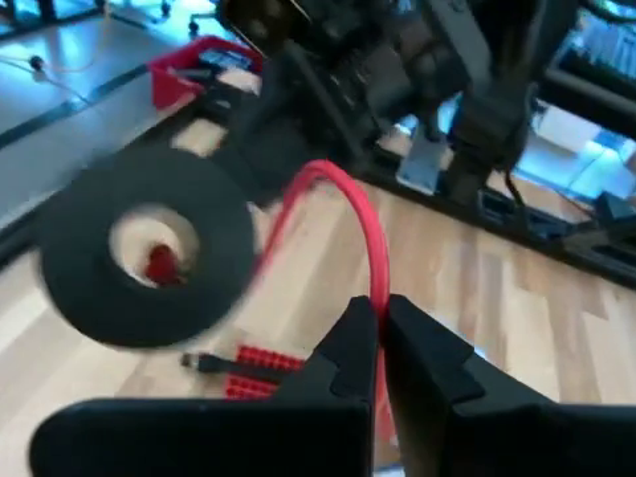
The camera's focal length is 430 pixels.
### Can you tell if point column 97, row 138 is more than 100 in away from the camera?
No

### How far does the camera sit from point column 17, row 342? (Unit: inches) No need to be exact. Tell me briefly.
I'd estimate 12 in.

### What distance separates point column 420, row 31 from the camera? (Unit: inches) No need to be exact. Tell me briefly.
About 6 in from the camera.

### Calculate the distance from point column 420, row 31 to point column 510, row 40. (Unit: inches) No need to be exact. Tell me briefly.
Just about 5 in.

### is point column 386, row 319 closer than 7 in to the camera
Yes

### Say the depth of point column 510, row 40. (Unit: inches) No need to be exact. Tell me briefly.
It's about 10 in away.

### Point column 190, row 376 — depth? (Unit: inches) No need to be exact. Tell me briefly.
Looks like 13 in.

